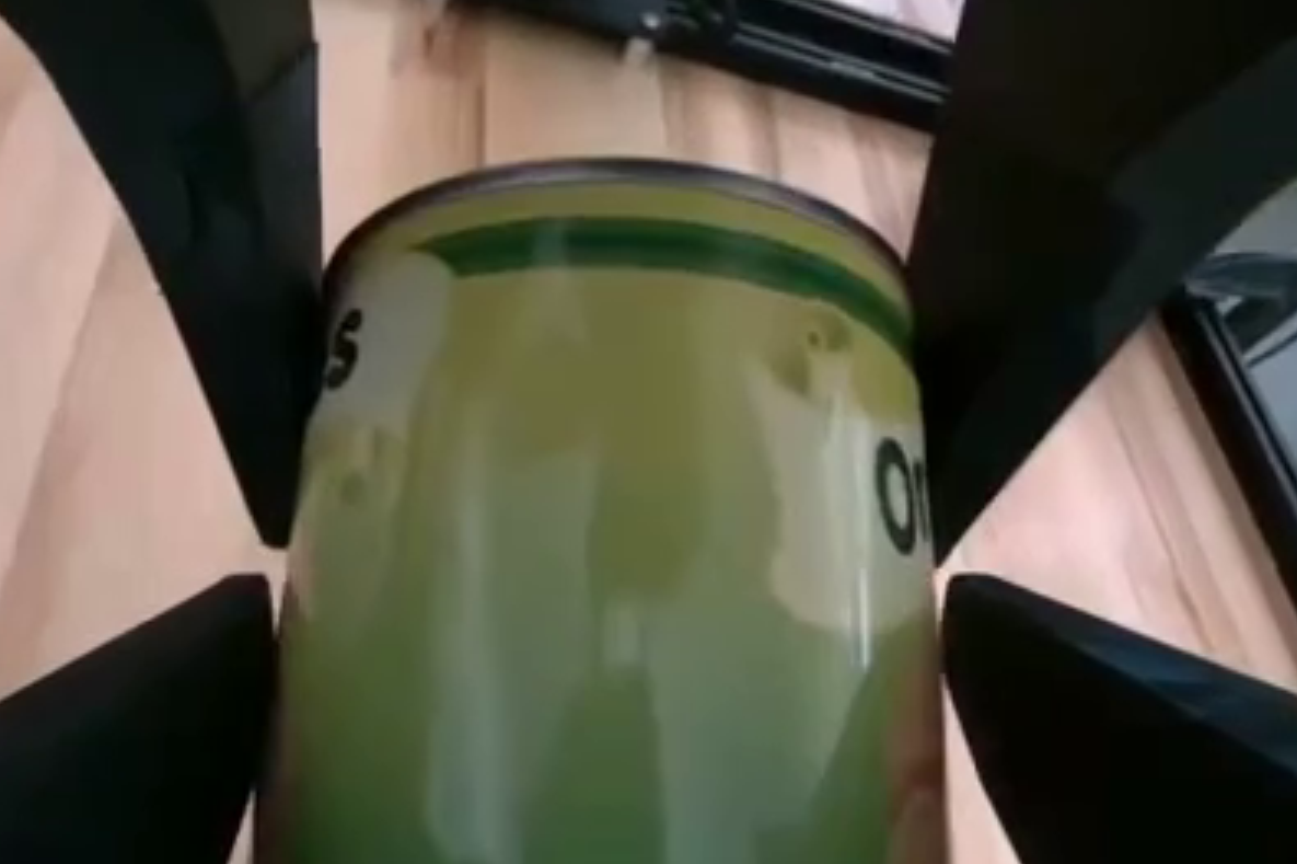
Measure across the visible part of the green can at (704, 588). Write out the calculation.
True size ≈ 5.7 cm
Opposite edges: (290, 588), (930, 588)
Size in the image = 930 - 290 = 640 px
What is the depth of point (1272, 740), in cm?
6.9
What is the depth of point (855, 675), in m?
0.085
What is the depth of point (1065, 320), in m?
0.101
